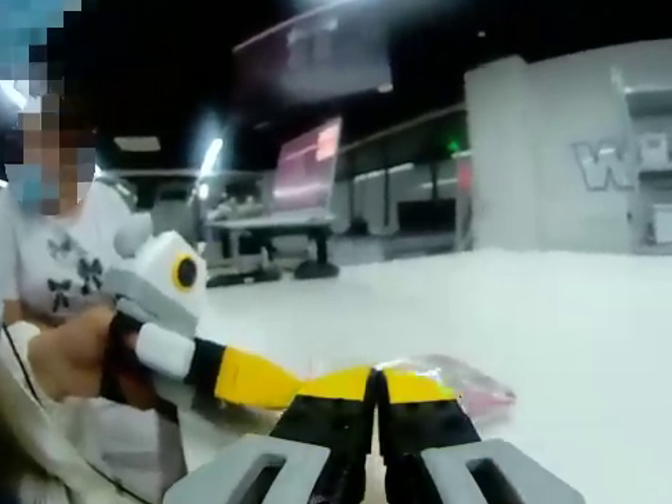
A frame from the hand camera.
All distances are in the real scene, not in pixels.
As the crow flies, the point at x=567, y=160 to the point at x=502, y=83 is 1.12 metres.
The picture puts the point at x=131, y=327 at a depth of 0.14 metres.
The distance from the camera to the point at x=502, y=83 is 2.44 metres.
From the lens, the point at x=353, y=153 is about 5.00 metres away.
Along the optical axis, the point at x=347, y=178 is offset behind the point at x=567, y=160 by 3.06 metres.
The straight-line distance between the point at x=131, y=327 and the point at x=347, y=178 is 5.22 metres.
